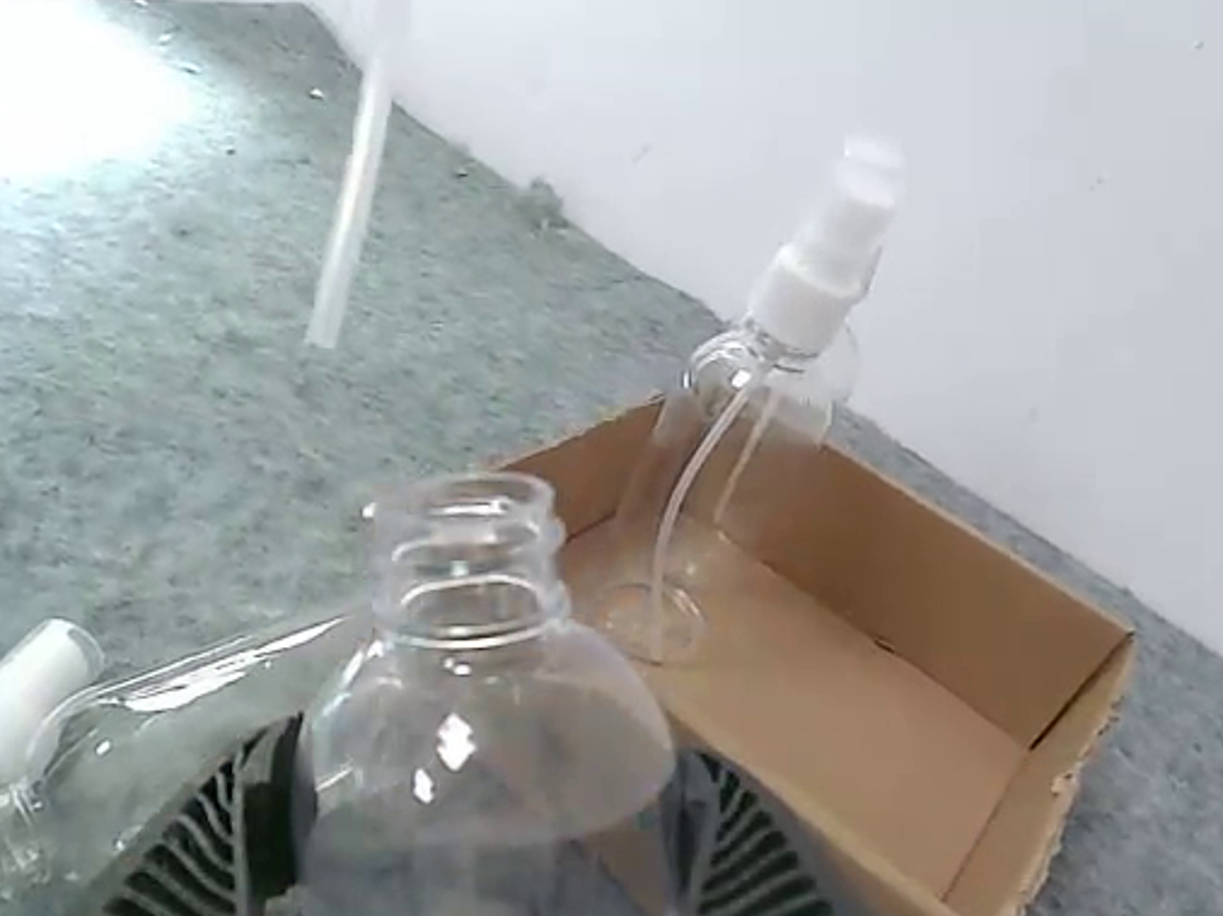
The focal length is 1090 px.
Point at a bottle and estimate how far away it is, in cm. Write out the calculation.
Position in the image: (489, 789)
Opposite edges: (296, 797), (677, 797)
Apparent size = 677 − 296 = 381 px
Actual size ≈ 4.1 cm
Depth = focal length × actual size ÷ apparent size = 1090 × 4.1 ÷ 381 = 11.7 cm
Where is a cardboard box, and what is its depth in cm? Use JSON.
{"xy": [897, 675], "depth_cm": 37.7}
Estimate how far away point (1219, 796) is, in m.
0.376
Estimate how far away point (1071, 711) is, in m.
0.348
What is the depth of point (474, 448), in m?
0.413
